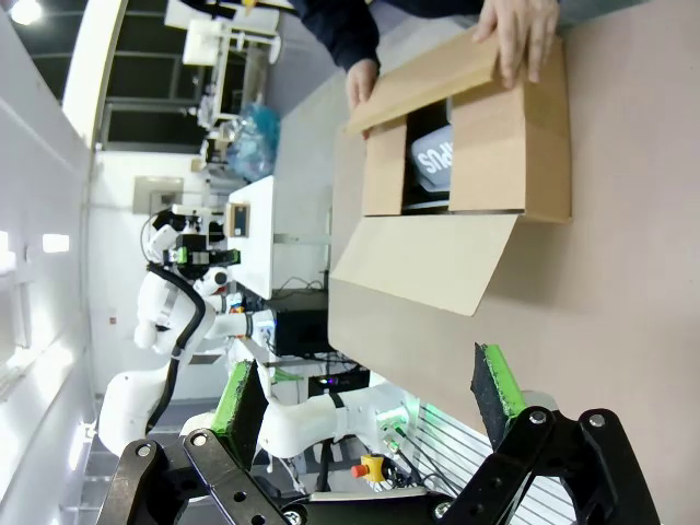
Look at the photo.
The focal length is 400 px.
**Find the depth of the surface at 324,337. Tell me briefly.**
Roughly 1.98 m from the viewpoint.

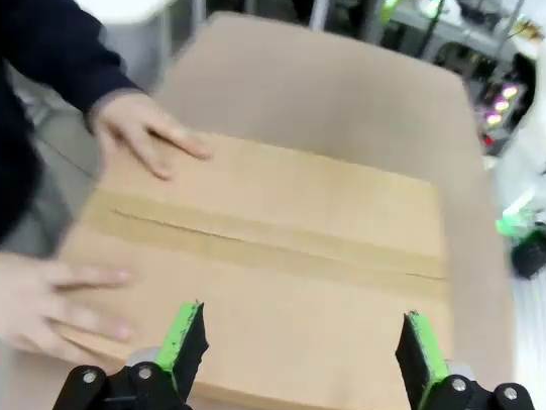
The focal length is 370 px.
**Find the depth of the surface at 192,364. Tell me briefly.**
Roughly 0.12 m from the viewpoint.

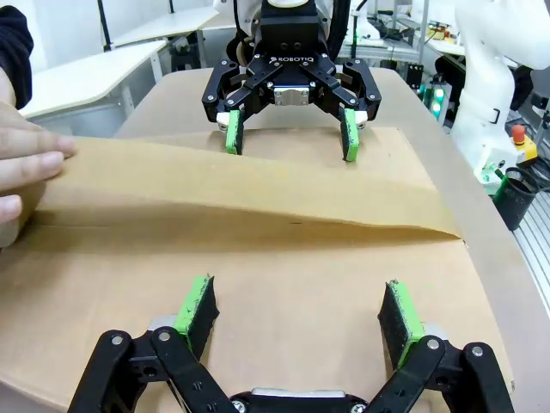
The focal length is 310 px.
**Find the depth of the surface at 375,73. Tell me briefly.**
Roughly 0.67 m from the viewpoint.

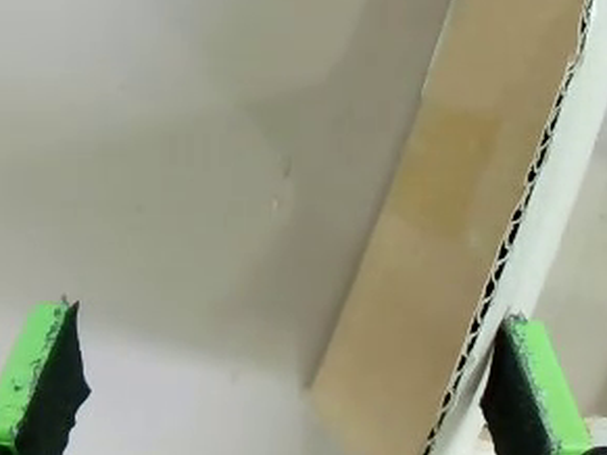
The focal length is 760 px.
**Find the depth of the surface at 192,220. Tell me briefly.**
Roughly 0.29 m from the viewpoint.

